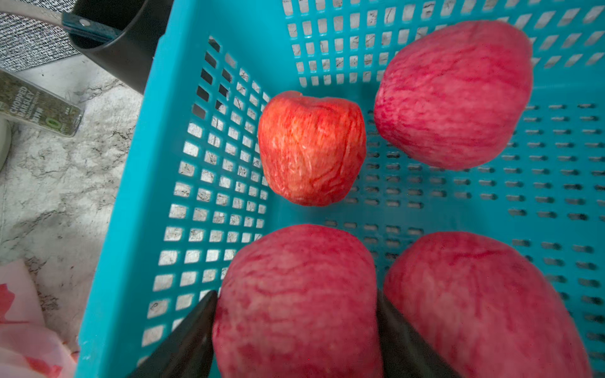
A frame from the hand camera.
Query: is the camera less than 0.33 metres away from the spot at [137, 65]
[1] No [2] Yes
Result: 2
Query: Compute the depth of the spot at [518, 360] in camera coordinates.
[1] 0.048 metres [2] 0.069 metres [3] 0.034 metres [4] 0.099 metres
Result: 2
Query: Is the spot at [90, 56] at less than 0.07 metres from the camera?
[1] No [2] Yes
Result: 1
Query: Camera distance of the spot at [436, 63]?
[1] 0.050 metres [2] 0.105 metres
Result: 2
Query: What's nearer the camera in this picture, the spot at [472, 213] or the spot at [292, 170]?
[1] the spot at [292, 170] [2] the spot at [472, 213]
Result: 1
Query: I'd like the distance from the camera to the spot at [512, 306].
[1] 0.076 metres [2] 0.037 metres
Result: 1
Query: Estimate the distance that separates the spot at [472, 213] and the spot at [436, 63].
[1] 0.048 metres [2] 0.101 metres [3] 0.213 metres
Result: 2
